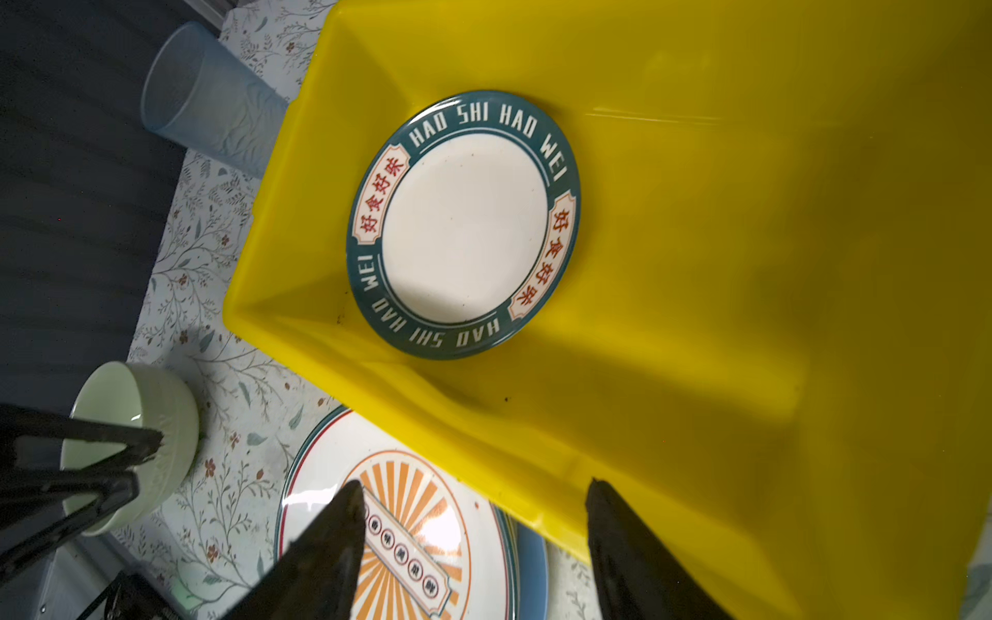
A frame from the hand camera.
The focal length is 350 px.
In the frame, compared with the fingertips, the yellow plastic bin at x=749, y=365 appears higher.
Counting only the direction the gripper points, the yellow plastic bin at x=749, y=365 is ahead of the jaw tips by 96 millimetres.
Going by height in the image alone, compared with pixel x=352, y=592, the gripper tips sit higher.
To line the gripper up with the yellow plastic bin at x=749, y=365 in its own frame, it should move 154 millimetres to the right and 29 millimetres down.
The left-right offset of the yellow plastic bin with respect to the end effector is 154 millimetres to the right.
